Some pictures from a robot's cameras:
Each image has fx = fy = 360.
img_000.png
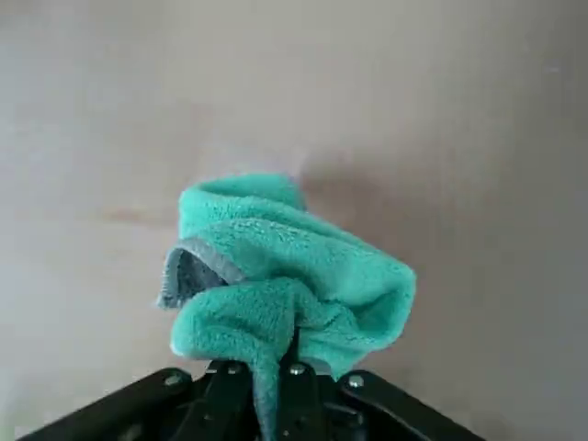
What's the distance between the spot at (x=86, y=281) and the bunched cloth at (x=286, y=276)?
approximately 305 mm

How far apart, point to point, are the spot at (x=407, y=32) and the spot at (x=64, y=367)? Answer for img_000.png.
approximately 458 mm

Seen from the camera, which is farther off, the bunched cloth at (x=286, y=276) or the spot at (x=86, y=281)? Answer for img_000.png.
the spot at (x=86, y=281)

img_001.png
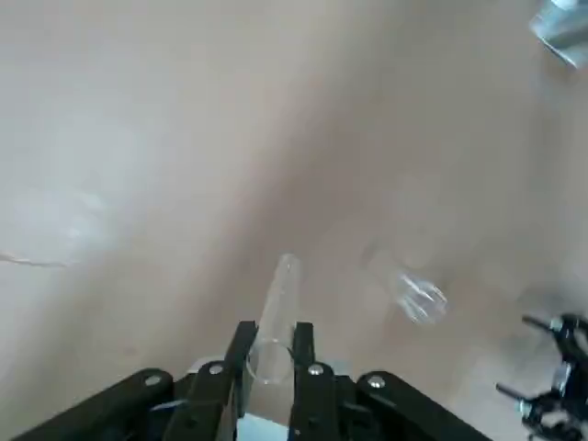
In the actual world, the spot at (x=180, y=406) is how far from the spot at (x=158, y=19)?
approximately 428 mm

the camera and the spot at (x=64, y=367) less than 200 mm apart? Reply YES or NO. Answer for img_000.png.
NO

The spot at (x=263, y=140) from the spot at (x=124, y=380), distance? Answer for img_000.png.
approximately 283 mm

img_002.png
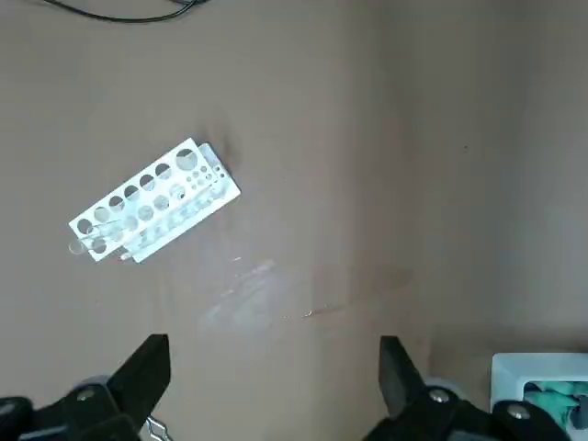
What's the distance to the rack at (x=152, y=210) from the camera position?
approximately 504 mm

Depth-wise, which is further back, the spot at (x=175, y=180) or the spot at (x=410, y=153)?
the spot at (x=410, y=153)

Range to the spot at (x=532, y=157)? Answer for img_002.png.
approximately 577 mm

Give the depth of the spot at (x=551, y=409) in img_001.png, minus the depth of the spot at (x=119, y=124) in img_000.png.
117 mm

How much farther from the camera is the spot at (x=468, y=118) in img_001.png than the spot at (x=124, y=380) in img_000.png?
89 mm

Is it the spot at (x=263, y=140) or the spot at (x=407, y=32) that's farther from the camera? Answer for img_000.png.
the spot at (x=263, y=140)

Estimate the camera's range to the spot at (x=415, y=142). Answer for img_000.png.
approximately 244 mm

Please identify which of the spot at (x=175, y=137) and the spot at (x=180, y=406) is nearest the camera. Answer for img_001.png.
the spot at (x=180, y=406)

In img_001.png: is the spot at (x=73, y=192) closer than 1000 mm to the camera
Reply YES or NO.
YES

